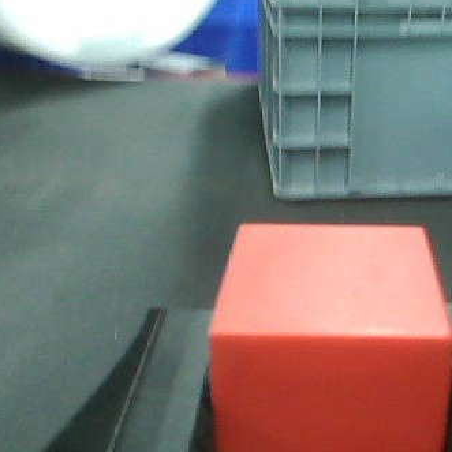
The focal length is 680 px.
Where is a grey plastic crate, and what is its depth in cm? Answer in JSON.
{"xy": [437, 27], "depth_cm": 73.5}
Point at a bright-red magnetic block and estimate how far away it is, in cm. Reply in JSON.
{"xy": [331, 361], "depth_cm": 9.0}
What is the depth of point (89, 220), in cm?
73.0
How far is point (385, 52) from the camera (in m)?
0.74
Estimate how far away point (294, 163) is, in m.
0.78
